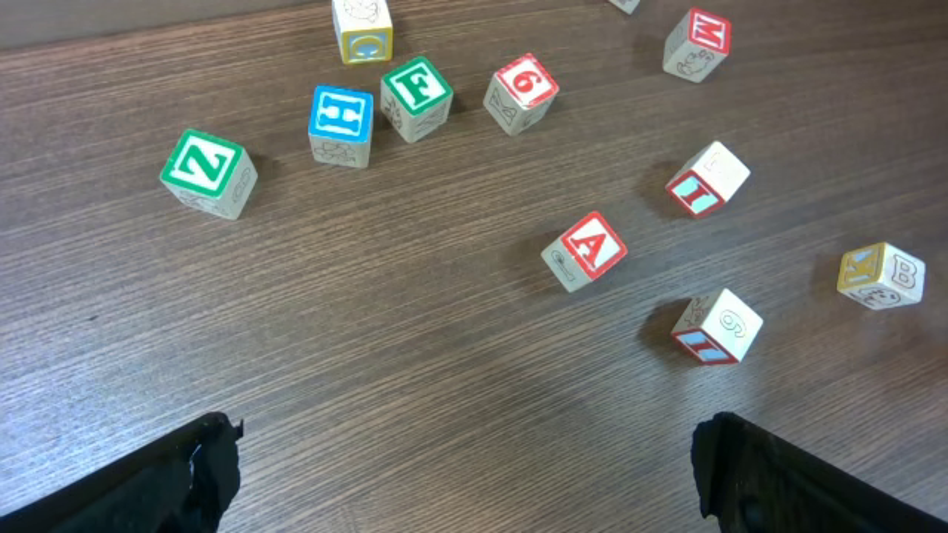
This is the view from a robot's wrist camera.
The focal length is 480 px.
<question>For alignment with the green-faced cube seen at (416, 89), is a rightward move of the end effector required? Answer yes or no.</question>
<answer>No</answer>
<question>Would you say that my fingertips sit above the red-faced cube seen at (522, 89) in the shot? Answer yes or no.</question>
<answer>No</answer>
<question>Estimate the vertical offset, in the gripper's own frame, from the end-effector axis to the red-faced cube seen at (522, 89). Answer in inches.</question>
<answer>Up by 1.7 in</answer>
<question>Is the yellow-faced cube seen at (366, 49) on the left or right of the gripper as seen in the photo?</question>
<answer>Left</answer>
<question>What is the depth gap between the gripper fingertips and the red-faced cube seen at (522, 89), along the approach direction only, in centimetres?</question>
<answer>Approximately 21.8 cm</answer>
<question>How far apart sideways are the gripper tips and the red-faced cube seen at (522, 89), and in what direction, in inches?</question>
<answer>Right by 1.0 in</answer>
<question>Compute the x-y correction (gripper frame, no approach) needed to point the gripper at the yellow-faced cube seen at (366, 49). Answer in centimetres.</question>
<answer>Left by 6.4 cm; up by 6.3 cm</answer>
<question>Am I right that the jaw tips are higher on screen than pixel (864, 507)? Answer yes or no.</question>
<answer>Yes</answer>
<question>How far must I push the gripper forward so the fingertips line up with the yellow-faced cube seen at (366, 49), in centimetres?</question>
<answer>Approximately 23.6 cm</answer>
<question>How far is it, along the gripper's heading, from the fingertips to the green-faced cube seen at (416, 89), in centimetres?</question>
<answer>Approximately 20.3 cm</answer>
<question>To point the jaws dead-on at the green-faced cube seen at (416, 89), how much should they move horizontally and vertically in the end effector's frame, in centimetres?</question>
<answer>Left by 3.1 cm; up by 4.4 cm</answer>
